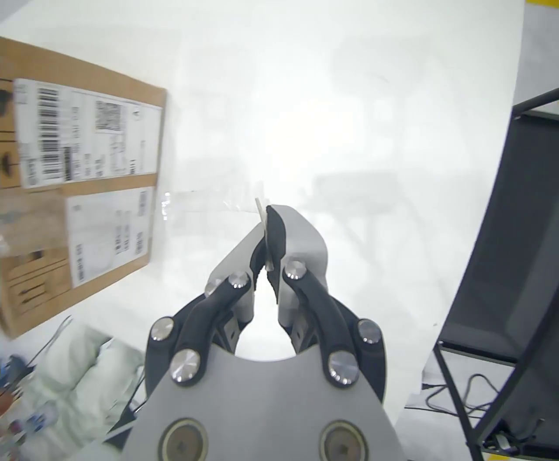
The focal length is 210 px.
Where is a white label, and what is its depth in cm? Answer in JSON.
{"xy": [72, 135], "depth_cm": 15.9}
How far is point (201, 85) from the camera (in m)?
0.209
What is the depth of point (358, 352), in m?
0.063
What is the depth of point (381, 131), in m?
0.171
